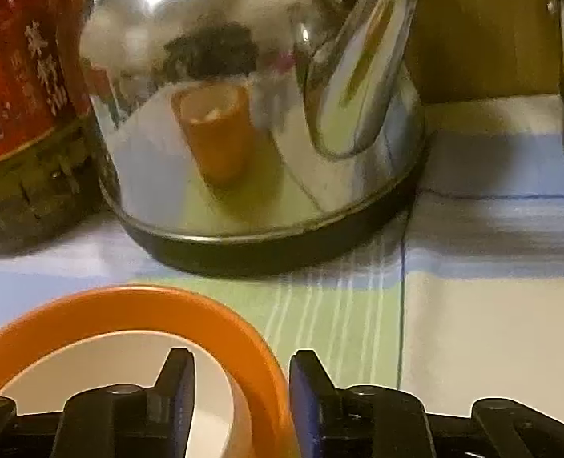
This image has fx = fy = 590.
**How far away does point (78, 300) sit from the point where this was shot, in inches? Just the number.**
10

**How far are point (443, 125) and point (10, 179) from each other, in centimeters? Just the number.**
32

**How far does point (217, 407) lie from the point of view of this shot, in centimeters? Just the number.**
21

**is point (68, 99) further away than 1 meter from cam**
No

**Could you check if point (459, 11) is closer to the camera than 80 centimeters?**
Yes

